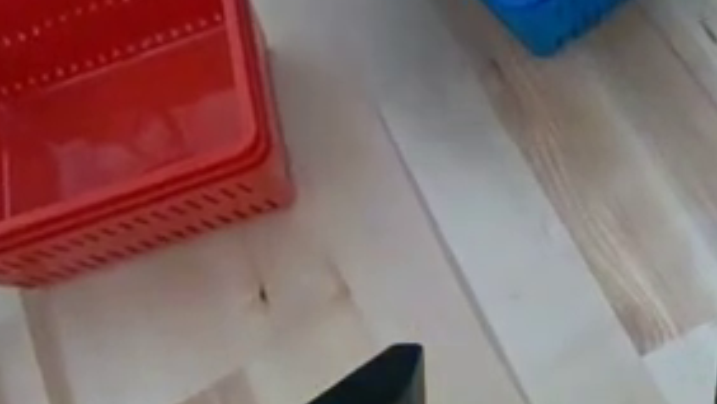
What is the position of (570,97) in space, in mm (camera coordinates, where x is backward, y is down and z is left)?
(-345, -44, -90)

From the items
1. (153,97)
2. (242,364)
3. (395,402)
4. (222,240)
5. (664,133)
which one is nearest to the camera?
(395,402)

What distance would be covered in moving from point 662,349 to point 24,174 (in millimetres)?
299

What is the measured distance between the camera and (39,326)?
0.389m

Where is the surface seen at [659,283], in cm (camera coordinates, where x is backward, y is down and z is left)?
(-30.2, 3.1, -11.4)

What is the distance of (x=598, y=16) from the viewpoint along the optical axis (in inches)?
13.75

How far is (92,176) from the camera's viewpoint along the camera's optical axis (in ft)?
1.325

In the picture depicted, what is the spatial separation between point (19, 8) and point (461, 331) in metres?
0.236

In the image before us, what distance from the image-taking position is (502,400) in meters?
0.306

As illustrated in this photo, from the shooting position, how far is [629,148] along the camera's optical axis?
327 mm

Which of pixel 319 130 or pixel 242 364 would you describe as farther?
pixel 319 130

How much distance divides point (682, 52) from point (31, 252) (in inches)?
10.71

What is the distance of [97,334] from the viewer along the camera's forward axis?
37.8 cm

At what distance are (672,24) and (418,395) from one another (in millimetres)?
295

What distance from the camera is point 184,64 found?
1.338 ft

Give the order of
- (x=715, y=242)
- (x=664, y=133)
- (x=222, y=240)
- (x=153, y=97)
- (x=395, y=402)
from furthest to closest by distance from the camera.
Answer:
(x=153, y=97) > (x=222, y=240) > (x=664, y=133) > (x=715, y=242) > (x=395, y=402)

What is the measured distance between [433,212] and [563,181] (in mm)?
55

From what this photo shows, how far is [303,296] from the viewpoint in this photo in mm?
352

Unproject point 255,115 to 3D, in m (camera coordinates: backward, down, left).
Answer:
(-0.309, -0.030, 0.035)

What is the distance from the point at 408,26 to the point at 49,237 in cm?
17.5

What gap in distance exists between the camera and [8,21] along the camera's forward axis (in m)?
0.392

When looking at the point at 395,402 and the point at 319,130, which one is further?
the point at 319,130
